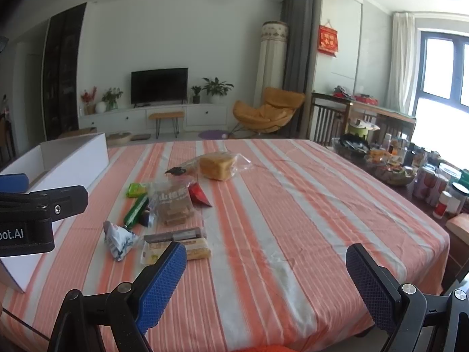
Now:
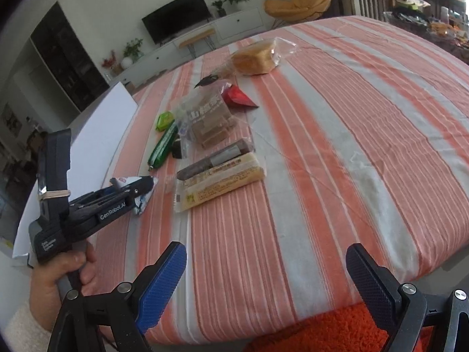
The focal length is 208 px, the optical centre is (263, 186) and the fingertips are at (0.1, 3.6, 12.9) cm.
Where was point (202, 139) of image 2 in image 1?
[166, 218]
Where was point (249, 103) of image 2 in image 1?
[206, 202]
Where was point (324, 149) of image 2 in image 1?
[254, 247]
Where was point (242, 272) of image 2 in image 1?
[188, 314]
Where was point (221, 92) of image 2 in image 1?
[187, 186]
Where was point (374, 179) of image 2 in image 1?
[286, 269]
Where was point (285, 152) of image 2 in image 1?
[226, 244]
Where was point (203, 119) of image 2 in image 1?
[170, 203]
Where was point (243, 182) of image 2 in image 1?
[195, 256]
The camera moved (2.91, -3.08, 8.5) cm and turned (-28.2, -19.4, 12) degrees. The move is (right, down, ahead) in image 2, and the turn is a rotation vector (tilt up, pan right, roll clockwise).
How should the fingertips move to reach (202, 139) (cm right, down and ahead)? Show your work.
Match in image 1: (166, 218)
Lens distortion: too large to triangulate
Estimated depth: about 25.2 cm
Right of the camera: about -7.8 cm
Down from the camera: about -6.0 cm
From the fingertips = (right, down, depth) - fingertips = (-7.8, -6.0, 25.2) - (0.1, 3.6, 12.9) = (-7.9, -9.6, 12.3) cm
Between the fingers? no
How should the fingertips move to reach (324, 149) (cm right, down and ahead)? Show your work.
Match in image 1: (254, 247)
Lens distortion: too large to triangulate
Estimated depth: about 20.2 cm
Right of the camera: about 6.2 cm
Down from the camera: about -3.8 cm
From the fingertips = (right, down, depth) - fingertips = (6.2, -3.8, 20.2) - (0.1, 3.6, 12.9) = (6.1, -7.4, 7.3) cm
Between the fingers? no
